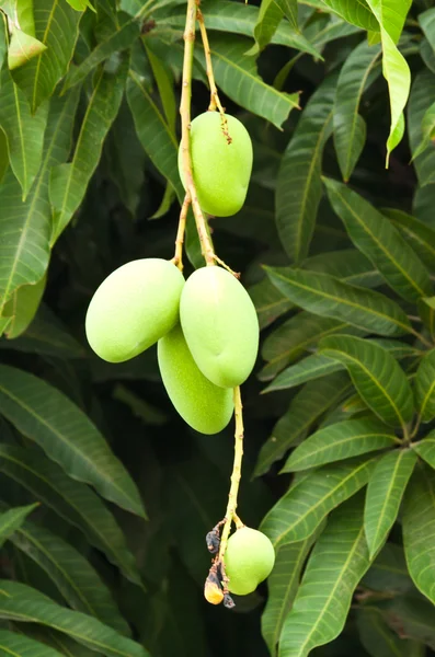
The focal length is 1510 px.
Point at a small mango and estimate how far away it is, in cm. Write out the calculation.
Location: (219, 325)
Edges: (205, 267), (233, 387)
Size in the image = √((233 − 205)² + (387 − 267)²) = 123 px
Real size ≈ 9.8 cm
Distance from the camera = focal length × real size / size in the image = 1510 × 9.8 / 123 = 120.3 cm
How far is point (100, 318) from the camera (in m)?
1.251
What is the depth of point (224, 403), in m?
1.270
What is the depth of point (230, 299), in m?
1.214
